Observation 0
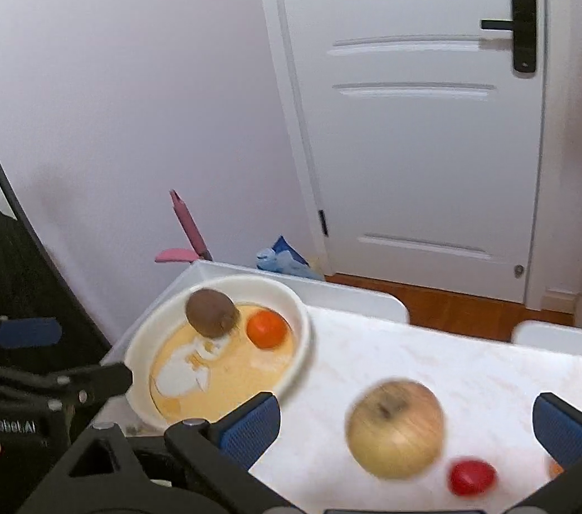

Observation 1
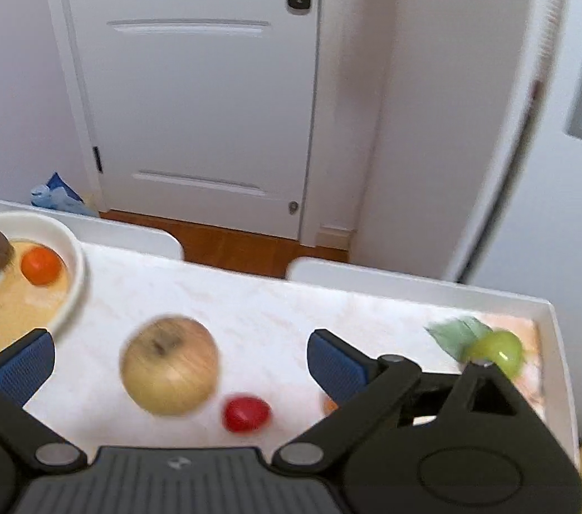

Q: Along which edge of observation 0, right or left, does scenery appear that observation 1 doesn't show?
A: left
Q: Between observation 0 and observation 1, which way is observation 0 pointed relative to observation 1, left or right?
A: left
